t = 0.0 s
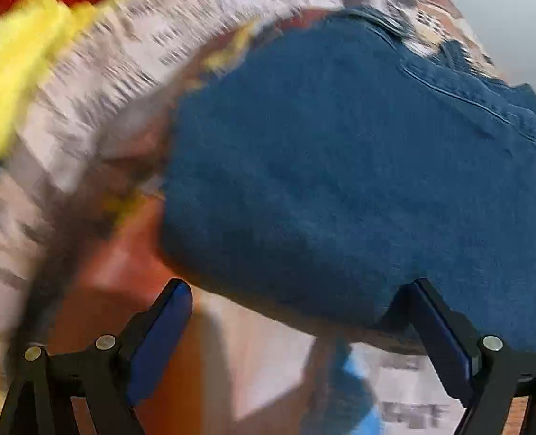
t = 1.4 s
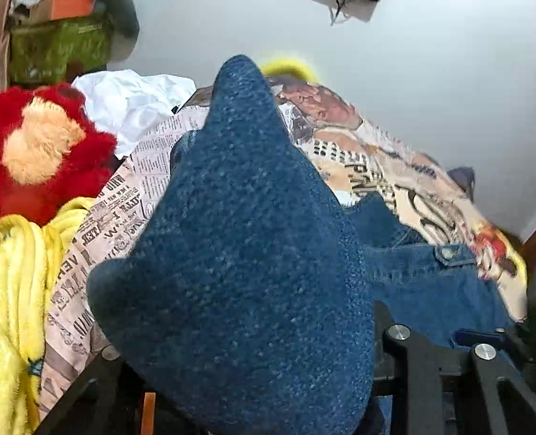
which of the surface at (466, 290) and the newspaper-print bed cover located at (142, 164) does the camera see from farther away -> the newspaper-print bed cover located at (142, 164)
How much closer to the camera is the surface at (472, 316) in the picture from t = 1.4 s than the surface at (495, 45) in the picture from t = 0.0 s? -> 22.2 inches
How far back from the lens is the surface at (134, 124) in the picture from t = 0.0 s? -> 5.5 inches
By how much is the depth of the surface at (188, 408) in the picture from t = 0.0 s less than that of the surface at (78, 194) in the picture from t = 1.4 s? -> 10.2 inches
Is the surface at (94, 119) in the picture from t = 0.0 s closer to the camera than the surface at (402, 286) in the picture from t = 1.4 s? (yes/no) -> yes
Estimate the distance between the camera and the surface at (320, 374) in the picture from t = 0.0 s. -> 5.2 inches
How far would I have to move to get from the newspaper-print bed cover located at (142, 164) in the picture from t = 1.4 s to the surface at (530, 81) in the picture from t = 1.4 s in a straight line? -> 76.0 inches
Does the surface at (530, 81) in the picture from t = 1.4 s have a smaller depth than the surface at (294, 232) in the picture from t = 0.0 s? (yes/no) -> no
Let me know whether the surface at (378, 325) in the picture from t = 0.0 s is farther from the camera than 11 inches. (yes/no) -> no
